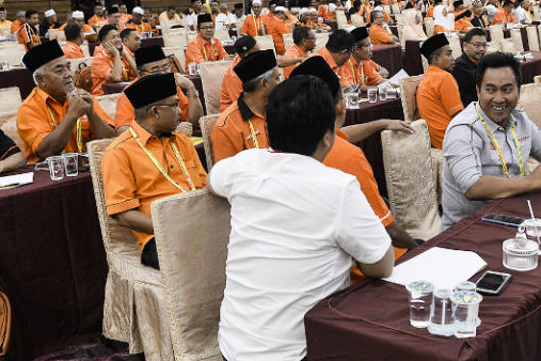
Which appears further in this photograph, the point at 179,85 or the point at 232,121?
the point at 179,85

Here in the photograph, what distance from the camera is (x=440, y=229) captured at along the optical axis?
3334 millimetres

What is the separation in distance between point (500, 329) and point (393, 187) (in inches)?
66.2

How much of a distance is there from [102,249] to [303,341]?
6.10 ft

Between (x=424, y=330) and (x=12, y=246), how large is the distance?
2.11 metres

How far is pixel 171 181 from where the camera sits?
113 inches

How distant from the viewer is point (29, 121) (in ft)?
12.1

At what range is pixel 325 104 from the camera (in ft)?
5.72

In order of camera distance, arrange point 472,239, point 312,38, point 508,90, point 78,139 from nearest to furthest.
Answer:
point 472,239, point 508,90, point 78,139, point 312,38

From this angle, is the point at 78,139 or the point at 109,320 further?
the point at 78,139

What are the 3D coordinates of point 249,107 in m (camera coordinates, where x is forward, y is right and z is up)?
(3.38, -0.10, 0.37)

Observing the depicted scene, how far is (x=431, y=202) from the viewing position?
343 centimetres

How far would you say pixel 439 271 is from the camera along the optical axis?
6.21 ft

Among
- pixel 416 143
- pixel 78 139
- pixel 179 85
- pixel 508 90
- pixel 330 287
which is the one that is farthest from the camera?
pixel 179 85

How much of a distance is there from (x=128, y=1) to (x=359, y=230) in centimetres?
1333

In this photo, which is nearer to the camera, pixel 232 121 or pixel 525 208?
pixel 525 208

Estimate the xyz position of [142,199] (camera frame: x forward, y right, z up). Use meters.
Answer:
(2.88, -0.53, -0.07)

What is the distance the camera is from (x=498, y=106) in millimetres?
2757

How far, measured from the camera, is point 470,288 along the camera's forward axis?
1727 mm

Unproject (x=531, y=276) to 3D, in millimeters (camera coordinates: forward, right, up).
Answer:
(1841, 735, -269)

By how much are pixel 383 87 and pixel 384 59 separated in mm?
3744

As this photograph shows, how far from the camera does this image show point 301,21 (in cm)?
1185

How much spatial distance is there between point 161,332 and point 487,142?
62.7 inches
